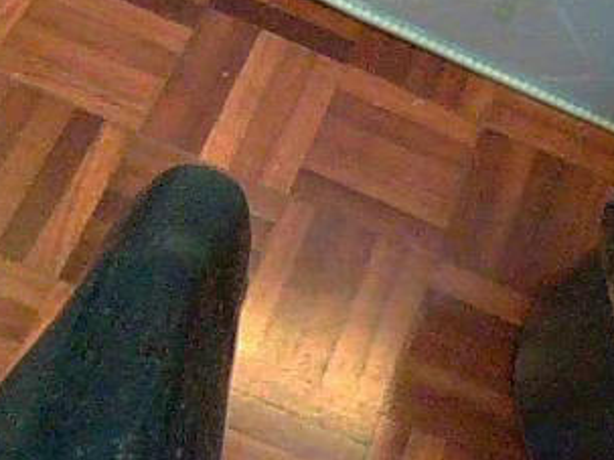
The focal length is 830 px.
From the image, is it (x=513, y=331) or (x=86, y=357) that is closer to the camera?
(x=86, y=357)

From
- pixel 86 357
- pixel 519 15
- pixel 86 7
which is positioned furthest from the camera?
pixel 86 7

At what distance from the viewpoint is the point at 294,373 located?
0.61 m

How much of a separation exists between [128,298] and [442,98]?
2.025 ft

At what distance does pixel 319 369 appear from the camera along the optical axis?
24.05 inches

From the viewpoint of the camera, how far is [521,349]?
614mm

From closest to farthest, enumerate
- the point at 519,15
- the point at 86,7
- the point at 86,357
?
the point at 86,357 → the point at 519,15 → the point at 86,7

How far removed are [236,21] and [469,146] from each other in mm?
214

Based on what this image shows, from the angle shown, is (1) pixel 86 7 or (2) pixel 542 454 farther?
(1) pixel 86 7

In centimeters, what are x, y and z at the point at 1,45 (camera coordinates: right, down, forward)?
(-23.3, -14.2, 63.8)

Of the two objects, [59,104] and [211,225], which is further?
[59,104]

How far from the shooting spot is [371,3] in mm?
648

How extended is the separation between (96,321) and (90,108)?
591 millimetres

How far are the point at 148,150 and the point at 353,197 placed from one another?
0.16 meters

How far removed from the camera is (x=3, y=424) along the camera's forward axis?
0.06 metres

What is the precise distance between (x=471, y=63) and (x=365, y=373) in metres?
0.27

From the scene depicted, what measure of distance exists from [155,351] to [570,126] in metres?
0.65

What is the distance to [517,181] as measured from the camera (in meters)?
0.66

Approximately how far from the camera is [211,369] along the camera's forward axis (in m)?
0.08

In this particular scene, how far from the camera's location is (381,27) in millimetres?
673

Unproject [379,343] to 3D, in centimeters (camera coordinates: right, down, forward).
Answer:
(5.5, 8.4, 62.1)

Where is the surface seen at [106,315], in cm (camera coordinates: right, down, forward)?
(-1.7, 0.7, 7.1)

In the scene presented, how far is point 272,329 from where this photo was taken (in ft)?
2.02
